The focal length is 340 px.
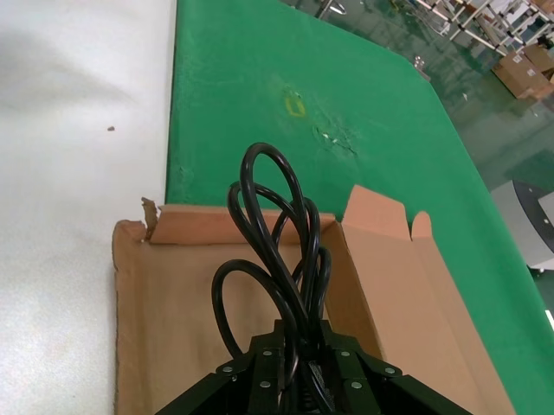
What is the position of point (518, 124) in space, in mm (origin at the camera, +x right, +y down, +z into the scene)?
(2544, -907, 3554)

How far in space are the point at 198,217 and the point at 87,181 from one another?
0.382 feet

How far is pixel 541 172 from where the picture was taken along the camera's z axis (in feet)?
10.206

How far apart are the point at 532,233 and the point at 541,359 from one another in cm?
167.8

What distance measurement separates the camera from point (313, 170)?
447 millimetres

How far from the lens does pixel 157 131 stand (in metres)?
0.368

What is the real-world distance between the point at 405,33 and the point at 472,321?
3.762 metres

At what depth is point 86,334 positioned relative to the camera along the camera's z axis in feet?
0.803

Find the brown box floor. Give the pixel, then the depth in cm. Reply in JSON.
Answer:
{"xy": [173, 320], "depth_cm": 26.8}

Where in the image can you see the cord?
(274, 243)

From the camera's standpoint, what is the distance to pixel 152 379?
9.48 inches

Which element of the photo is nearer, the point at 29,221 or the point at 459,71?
the point at 29,221

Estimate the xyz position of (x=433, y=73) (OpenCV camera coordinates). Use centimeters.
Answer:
(148.4, -130.6, 323.4)

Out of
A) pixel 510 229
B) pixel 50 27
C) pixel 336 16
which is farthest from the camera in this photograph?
pixel 336 16

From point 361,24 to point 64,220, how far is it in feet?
11.189

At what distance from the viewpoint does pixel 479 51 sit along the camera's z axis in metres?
4.283

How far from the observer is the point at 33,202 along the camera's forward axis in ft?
0.901

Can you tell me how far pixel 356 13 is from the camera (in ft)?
10.354

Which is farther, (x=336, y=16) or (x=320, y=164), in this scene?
(x=336, y=16)
